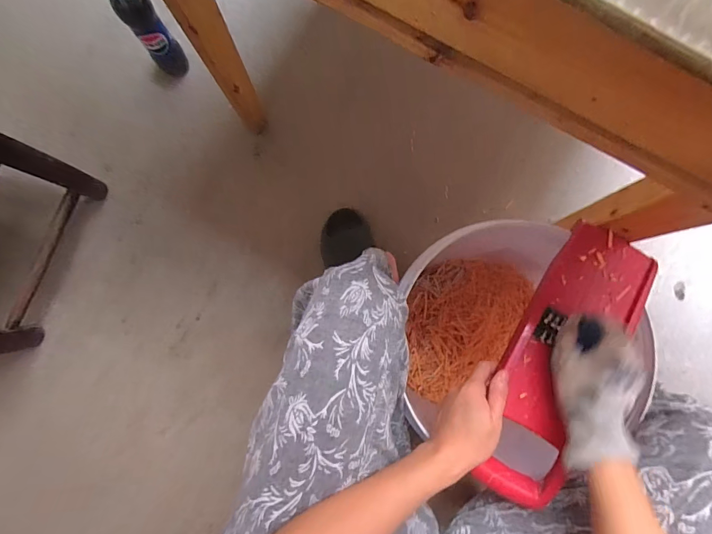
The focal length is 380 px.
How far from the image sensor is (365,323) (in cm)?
34.3

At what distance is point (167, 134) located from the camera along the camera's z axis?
790mm

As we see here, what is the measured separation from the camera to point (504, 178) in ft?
2.570

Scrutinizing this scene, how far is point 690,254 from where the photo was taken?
75.6 centimetres

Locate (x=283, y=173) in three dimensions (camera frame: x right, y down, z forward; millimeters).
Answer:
(-145, -192, 790)

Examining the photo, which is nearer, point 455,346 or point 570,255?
point 570,255

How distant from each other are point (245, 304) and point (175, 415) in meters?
0.249

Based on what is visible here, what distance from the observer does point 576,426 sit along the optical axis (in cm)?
34.1

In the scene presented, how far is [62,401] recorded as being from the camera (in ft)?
2.589

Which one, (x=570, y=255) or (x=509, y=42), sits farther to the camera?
(x=570, y=255)

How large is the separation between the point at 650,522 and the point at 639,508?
1.1 cm

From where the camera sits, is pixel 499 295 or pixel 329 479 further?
pixel 499 295

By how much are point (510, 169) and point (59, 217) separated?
0.865 meters

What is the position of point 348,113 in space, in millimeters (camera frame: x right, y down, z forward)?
(-14, -324, 804)

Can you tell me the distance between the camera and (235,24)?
31.71 inches

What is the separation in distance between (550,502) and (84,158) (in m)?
0.954

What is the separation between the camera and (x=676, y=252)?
0.760 meters

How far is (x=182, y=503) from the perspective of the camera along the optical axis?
0.747 meters

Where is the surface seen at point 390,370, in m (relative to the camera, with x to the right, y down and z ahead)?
(0.035, 0.099, 0.362)

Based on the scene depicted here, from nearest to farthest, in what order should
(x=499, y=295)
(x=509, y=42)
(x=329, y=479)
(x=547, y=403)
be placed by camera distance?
(x=509, y=42) < (x=329, y=479) < (x=547, y=403) < (x=499, y=295)

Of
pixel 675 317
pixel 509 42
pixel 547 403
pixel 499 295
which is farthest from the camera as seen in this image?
pixel 675 317

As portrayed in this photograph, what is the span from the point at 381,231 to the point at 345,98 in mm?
287

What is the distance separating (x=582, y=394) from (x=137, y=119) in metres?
0.901
